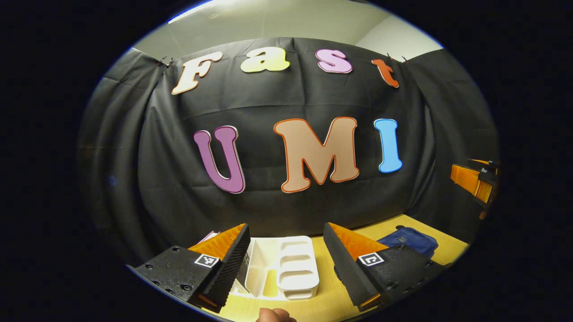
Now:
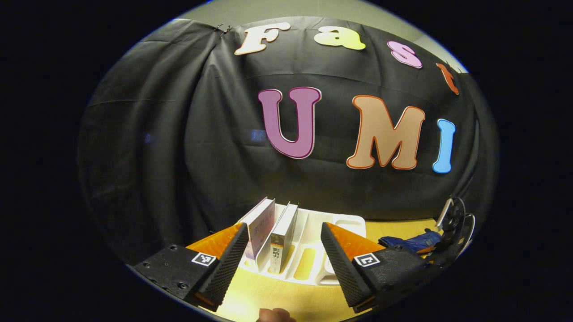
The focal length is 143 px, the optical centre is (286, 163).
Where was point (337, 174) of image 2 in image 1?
[278, 200]
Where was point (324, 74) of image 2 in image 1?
[247, 105]
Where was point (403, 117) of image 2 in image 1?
[331, 131]
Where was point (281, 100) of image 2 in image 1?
[210, 140]
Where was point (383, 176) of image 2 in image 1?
[327, 191]
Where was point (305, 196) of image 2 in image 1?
[256, 225]
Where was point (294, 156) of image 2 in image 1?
[234, 191]
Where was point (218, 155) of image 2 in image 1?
[171, 198]
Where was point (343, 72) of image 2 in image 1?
[265, 100]
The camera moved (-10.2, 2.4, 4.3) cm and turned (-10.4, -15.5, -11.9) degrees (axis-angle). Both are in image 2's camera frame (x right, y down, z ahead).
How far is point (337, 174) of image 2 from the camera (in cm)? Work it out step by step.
Match in image 1: (278, 200)
Lens distortion: too large to triangulate
Estimated depth ≈ 54.3 cm
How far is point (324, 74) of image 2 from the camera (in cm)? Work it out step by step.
Match in image 1: (247, 105)
Lens distortion: too large to triangulate
Estimated depth ≈ 45.1 cm
